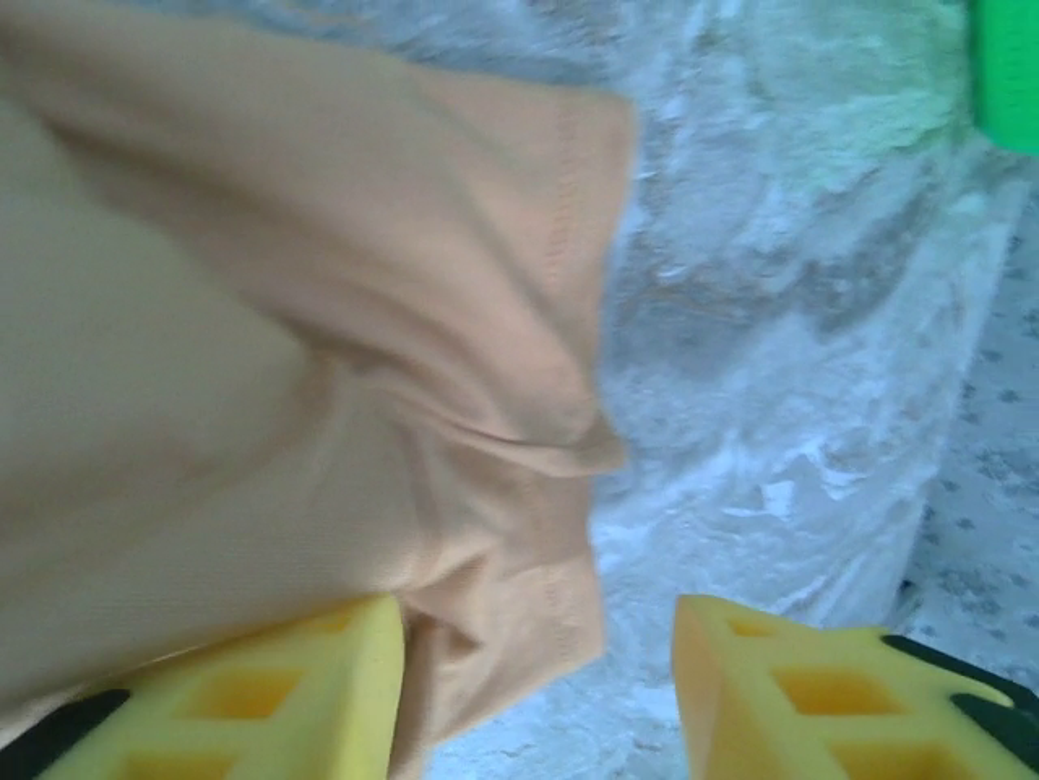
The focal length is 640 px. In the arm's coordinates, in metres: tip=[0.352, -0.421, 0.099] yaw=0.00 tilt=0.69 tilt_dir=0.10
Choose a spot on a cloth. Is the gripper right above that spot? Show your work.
Cloth: at (301, 267)
Going straight down, the gripper lands at: (324, 446)
Gap right in the image ~ -0.003 m
Gap up in the image ~ 0.044 m
Image right, in the arm's axes = (cos(yaw), sin(yaw)) = (cos(0.00), sin(0.00)) = (1.000, 0.000)
Image up, in the arm's axes = (-sin(yaw), cos(yaw)) = (0.000, 1.000)
Move = gap right * image right + gap up * image up = -0.003 * (1.000, 0.000) + 0.044 * (0.000, 1.000) = (-0.003, 0.044) m
New position = tip + move = (0.352, -0.421) + (-0.003, 0.044) = (0.349, -0.377) m
Length of the move = sqrt((-0.003)**2 + 0.044**2) = 0.044 m
Lined up (within 0.02 m)? 0.044 >= 0.02, so no
